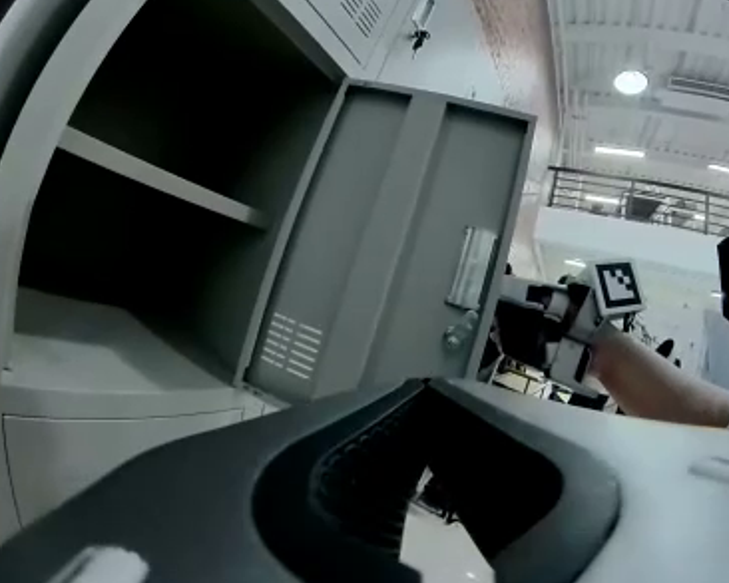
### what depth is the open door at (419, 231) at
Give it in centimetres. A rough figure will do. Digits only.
33

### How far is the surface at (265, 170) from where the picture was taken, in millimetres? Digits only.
390

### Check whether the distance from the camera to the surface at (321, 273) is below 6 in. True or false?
False

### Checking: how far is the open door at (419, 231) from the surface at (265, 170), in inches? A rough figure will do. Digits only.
9

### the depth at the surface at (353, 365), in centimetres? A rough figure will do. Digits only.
34

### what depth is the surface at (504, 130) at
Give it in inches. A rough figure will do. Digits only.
12

